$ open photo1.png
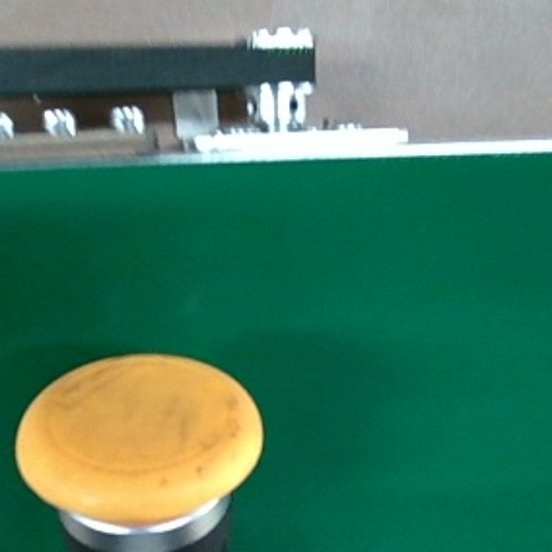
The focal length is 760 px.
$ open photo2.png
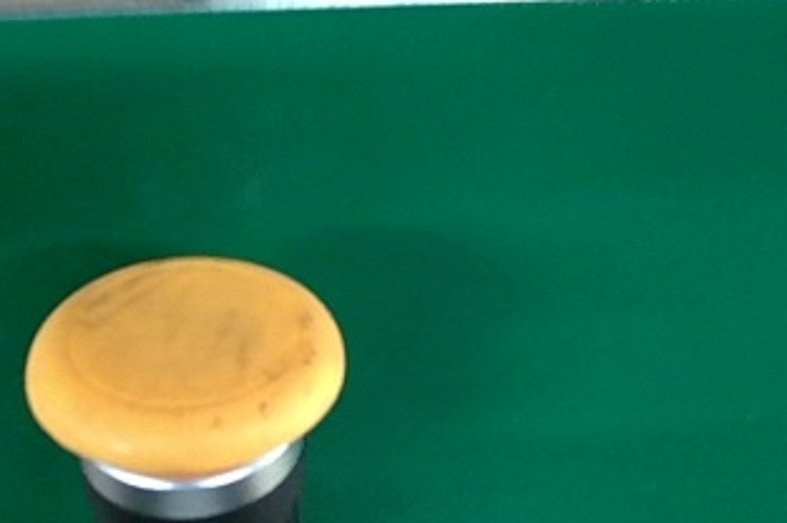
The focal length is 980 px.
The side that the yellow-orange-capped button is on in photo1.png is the left.
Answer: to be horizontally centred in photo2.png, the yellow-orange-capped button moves right.
